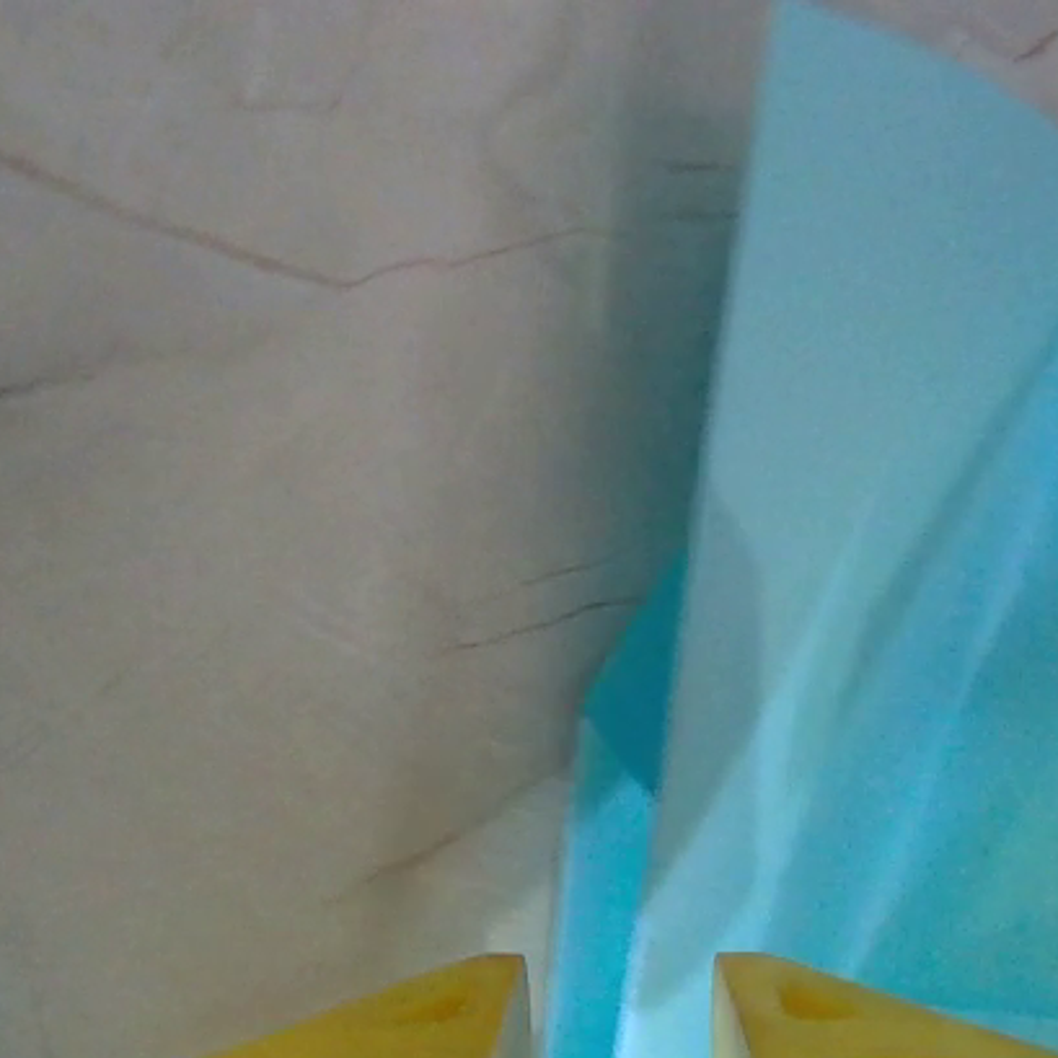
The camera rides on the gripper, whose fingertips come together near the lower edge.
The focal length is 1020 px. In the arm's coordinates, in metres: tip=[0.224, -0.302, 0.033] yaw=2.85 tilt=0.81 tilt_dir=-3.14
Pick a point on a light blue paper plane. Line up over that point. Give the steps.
Light blue paper plane: at (911, 518)
Going straight down, the gripper lands at: (511, 945)
Error right in the image ≈ 0.054 m
Error up in the image ≈ 0.040 m
Image right, in the arm's axes = (cos(yaw), sin(yaw)) = (cos(2.85), sin(2.85)) = (-0.958, 0.287)
Image up, in the arm's axes = (-sin(yaw), cos(yaw)) = (-0.287, -0.958)
Move = error right * image right + error up * image up = 0.054 * (-0.958, 0.287) + 0.040 * (-0.287, -0.958) = (-0.063, -0.023) m
Goal = tip + move = (0.224, -0.302) + (-0.063, -0.023) = (0.161, -0.325) m
Length of the move = sqrt((-0.063)^2 + (-0.023)^2) = 0.067 m
Lined up before the move (within 0.02 m)? 0.067 >= 0.02, so no
